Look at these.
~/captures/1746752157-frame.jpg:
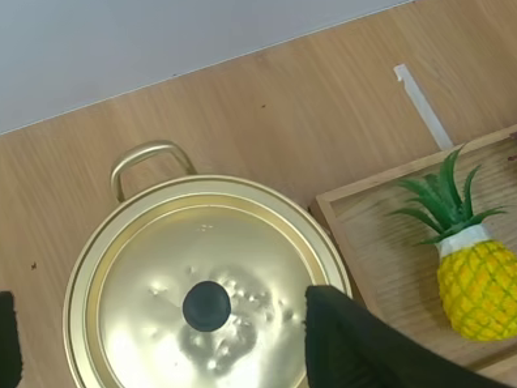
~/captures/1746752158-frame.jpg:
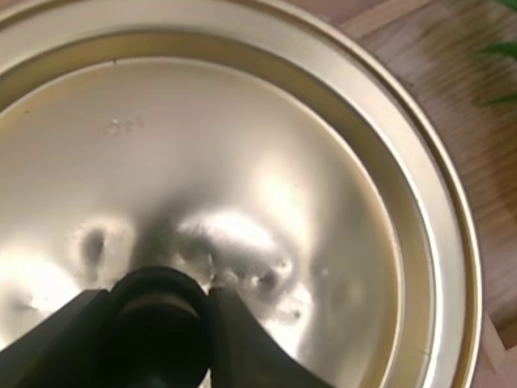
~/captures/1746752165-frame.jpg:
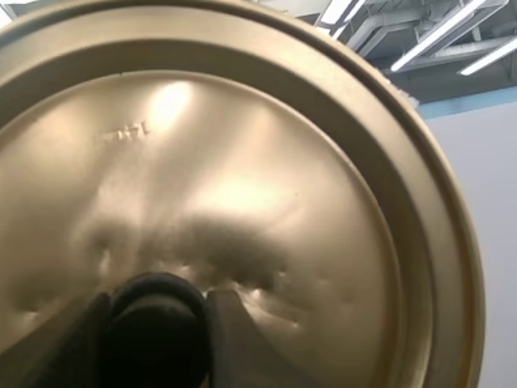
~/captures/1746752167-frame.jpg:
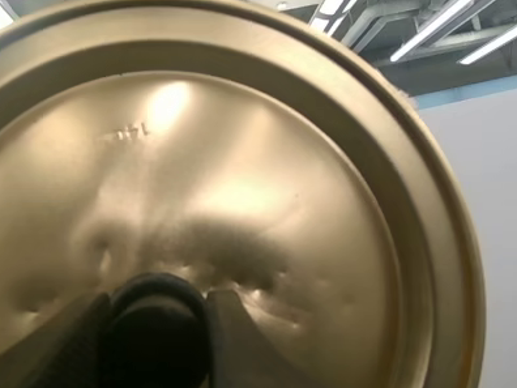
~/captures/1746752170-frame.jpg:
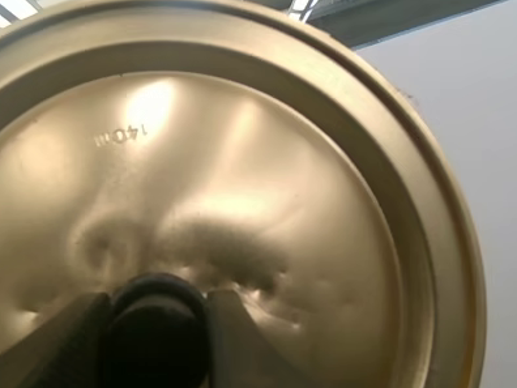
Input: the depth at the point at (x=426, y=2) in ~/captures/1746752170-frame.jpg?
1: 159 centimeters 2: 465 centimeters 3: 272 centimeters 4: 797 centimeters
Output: 2: 465 centimeters
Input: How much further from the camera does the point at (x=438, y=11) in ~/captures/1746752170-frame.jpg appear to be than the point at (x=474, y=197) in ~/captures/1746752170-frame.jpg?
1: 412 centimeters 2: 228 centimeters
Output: 1: 412 centimeters
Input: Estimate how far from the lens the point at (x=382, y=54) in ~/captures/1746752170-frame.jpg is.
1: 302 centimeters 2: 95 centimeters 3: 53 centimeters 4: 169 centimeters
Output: 3: 53 centimeters
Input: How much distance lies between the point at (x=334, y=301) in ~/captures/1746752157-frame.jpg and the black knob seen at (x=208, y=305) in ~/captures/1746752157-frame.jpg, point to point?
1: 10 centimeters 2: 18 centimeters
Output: 2: 18 centimeters
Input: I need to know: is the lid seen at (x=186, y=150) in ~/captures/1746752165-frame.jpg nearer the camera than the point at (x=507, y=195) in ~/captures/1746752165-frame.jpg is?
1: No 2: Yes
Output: 2: Yes
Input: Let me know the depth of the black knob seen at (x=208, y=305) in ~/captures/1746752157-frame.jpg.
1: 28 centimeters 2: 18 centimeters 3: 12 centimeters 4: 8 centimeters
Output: 1: 28 centimeters
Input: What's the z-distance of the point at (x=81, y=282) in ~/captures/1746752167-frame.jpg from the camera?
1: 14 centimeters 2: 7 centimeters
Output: 1: 14 centimeters
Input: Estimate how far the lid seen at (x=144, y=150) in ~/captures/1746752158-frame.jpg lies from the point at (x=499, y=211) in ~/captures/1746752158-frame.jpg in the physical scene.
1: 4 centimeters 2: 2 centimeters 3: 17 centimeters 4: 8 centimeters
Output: 3: 17 centimeters
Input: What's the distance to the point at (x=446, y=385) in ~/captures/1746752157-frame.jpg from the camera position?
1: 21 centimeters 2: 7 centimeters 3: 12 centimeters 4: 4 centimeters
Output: 2: 7 centimeters
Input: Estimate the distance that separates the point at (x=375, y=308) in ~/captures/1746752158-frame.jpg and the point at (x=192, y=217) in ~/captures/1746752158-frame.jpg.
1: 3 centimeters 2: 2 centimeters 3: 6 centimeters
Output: 3: 6 centimeters
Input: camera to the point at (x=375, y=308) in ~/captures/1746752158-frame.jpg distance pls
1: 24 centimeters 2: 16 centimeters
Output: 2: 16 centimeters
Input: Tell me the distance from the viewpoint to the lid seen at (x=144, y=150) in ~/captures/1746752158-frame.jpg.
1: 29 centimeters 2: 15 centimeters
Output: 2: 15 centimeters
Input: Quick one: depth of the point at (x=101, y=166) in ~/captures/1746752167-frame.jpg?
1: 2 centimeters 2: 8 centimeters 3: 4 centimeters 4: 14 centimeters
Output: 4: 14 centimeters
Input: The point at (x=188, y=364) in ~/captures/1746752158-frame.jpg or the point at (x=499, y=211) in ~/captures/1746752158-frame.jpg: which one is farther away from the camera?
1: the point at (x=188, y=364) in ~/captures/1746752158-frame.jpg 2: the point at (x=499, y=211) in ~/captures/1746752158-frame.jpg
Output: 2: the point at (x=499, y=211) in ~/captures/1746752158-frame.jpg
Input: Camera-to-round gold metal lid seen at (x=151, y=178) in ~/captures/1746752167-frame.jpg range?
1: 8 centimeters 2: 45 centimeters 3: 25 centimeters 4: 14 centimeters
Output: 4: 14 centimeters
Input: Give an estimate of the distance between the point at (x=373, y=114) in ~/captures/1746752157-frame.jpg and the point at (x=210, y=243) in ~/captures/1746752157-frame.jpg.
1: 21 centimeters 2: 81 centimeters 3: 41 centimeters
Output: 1: 21 centimeters
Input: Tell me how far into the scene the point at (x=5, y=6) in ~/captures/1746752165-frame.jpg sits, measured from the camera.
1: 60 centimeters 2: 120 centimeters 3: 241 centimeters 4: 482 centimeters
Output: 3: 241 centimeters
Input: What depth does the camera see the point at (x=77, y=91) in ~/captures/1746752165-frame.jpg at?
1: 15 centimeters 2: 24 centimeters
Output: 1: 15 centimeters
